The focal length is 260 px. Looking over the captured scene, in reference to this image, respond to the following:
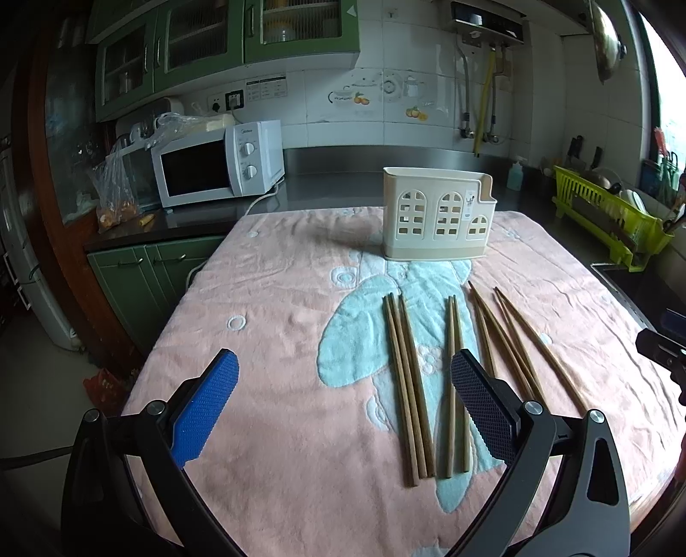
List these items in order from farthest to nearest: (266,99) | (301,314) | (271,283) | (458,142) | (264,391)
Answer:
(458,142) → (266,99) → (271,283) → (301,314) → (264,391)

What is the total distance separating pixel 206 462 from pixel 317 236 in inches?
16.89

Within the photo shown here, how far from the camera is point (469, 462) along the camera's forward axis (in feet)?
0.543

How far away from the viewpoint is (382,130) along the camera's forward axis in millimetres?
1016

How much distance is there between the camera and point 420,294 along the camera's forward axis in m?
0.358

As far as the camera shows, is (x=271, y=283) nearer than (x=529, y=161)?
Yes

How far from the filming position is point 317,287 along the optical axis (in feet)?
1.229

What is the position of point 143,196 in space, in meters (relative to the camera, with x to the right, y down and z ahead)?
(-0.845, -0.337, 0.831)

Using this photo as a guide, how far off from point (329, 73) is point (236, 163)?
581 millimetres

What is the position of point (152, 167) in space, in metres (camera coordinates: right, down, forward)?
(-0.787, -0.446, 0.794)

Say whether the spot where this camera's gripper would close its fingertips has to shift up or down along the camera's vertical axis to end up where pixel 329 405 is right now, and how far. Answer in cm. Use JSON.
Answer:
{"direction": "down", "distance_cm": 8.4}

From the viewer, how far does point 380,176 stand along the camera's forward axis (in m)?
1.019

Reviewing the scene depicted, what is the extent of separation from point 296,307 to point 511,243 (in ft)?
1.502

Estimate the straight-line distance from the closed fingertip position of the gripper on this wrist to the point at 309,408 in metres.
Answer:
0.130

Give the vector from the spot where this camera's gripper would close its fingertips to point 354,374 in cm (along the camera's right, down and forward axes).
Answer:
(0.9, 6.4, 12.3)

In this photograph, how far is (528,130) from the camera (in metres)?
0.853

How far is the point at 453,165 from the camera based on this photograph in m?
1.083

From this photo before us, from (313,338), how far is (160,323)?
3.020 ft

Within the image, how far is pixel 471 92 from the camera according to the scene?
883 mm

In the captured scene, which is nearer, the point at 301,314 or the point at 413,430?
the point at 413,430

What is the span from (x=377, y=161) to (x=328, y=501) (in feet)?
3.802

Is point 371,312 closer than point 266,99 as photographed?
Yes

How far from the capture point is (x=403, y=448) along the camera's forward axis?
18.7 centimetres

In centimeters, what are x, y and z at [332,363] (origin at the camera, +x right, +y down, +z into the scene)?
(-1.4, 9.0, 26.7)

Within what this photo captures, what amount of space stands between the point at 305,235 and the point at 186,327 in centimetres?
29.5

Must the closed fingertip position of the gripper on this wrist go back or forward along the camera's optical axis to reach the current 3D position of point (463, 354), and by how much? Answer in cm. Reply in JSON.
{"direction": "back", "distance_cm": 3.2}

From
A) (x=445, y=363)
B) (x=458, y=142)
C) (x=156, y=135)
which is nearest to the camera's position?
(x=445, y=363)
